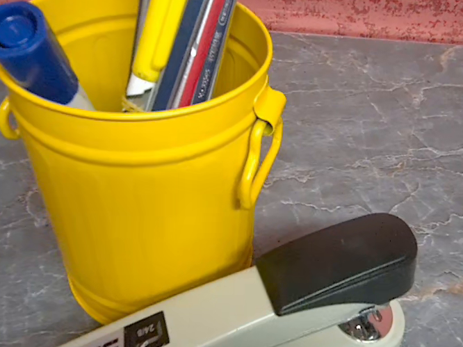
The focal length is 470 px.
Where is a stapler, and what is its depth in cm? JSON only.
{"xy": [299, 318], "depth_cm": 17.3}
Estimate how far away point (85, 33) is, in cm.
19.9
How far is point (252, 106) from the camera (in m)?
0.163
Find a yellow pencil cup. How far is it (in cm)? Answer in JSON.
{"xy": [151, 185], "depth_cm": 15.5}
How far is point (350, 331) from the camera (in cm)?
21.0
